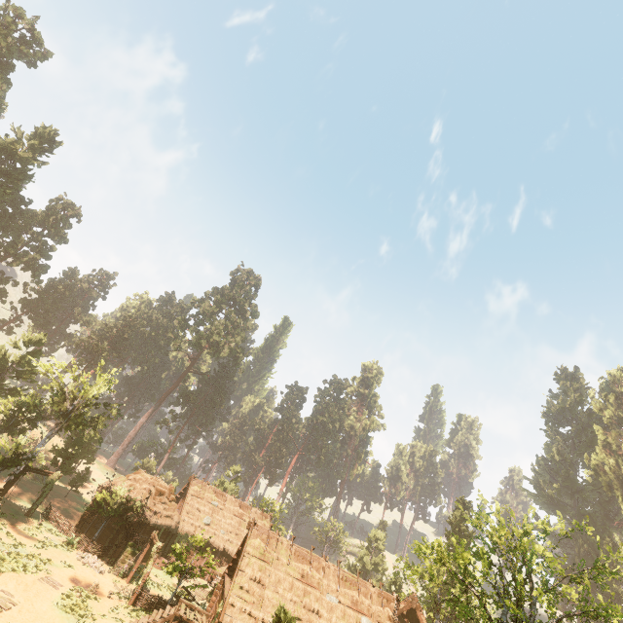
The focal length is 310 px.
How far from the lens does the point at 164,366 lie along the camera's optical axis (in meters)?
77.3

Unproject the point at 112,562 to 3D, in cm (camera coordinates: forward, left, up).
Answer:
(2725, 1741, -2193)

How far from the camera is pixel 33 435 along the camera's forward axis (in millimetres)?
49438

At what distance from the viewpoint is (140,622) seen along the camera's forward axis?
18828mm

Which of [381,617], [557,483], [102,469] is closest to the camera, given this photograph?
[381,617]

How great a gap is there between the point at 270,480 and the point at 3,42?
3488 inches

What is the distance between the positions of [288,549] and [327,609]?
430 cm

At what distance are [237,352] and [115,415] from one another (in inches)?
1407

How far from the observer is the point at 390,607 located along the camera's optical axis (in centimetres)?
2309

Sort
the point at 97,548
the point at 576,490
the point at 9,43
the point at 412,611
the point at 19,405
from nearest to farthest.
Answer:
1. the point at 97,548
2. the point at 412,611
3. the point at 19,405
4. the point at 9,43
5. the point at 576,490

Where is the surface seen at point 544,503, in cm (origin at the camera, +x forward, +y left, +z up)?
(7288, -5454, -4498)

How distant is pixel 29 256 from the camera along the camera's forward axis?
5019cm

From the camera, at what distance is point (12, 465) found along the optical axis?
83.7ft

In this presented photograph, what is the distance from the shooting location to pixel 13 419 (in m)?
33.9

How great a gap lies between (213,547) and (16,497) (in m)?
20.2

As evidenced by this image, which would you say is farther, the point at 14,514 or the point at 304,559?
the point at 14,514

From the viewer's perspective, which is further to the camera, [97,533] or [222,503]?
[222,503]

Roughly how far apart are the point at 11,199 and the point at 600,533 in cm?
11890

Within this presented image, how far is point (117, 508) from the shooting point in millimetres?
28516

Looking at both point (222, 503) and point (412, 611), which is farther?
point (222, 503)

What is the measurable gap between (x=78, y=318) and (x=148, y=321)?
46.1 ft

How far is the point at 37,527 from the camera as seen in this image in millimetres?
26234

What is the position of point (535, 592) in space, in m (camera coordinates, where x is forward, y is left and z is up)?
(17.06, -12.29, -15.38)
